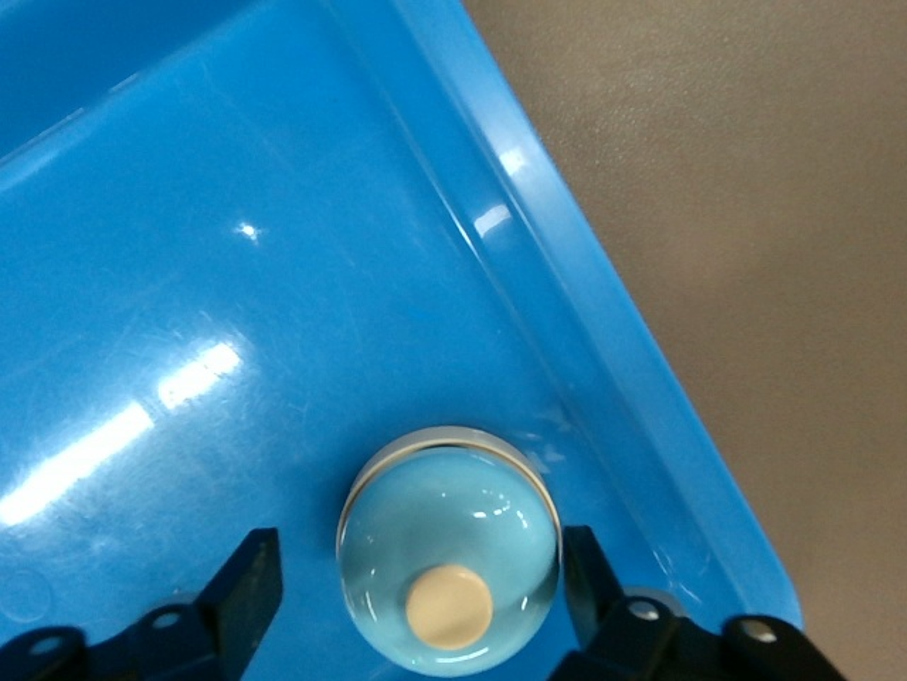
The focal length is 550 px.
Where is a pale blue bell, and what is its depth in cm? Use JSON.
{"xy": [447, 569], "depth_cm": 12.6}
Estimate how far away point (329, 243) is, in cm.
15.7
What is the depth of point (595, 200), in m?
0.16
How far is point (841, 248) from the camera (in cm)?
16.2
